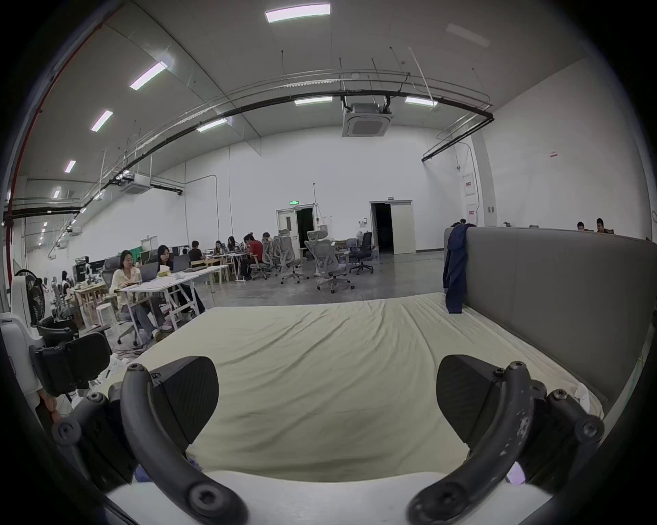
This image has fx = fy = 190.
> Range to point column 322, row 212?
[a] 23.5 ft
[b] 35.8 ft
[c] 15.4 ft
a
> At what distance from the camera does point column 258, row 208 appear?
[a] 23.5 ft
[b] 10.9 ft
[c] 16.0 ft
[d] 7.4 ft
a
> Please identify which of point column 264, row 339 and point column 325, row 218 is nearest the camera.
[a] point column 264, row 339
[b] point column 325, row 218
a
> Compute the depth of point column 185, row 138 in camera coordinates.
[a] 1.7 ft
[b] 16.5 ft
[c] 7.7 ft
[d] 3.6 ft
b
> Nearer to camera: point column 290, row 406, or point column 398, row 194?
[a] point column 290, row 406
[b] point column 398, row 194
a
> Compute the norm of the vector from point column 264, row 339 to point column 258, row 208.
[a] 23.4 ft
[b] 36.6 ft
a
